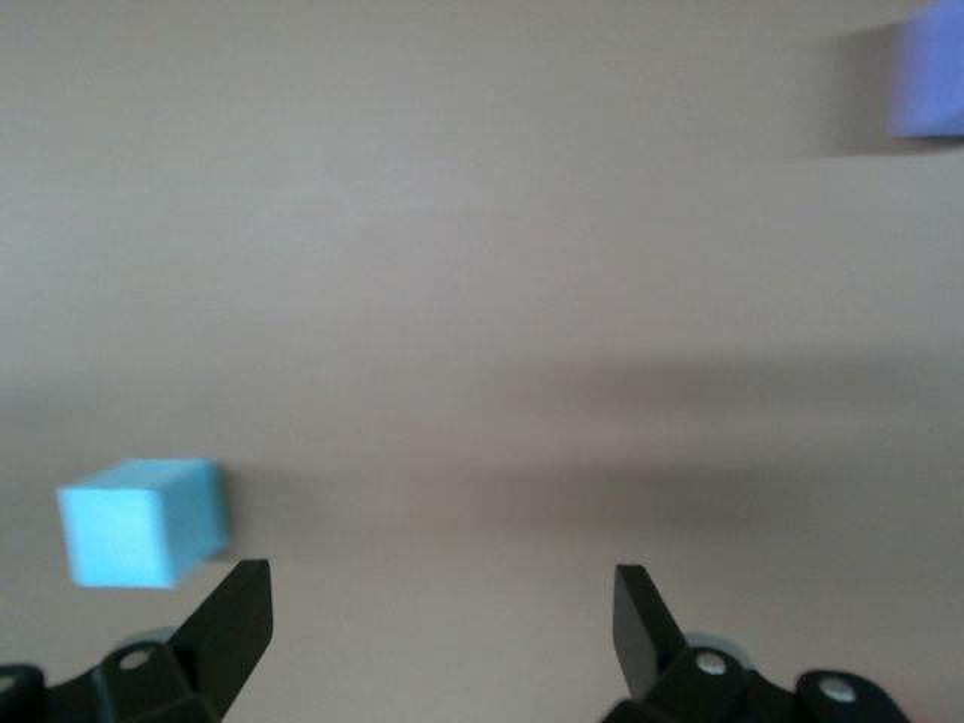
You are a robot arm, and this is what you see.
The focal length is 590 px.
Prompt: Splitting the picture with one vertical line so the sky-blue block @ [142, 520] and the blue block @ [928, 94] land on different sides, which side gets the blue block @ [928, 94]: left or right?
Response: right

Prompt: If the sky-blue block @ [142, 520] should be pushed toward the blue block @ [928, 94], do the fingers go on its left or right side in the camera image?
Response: left

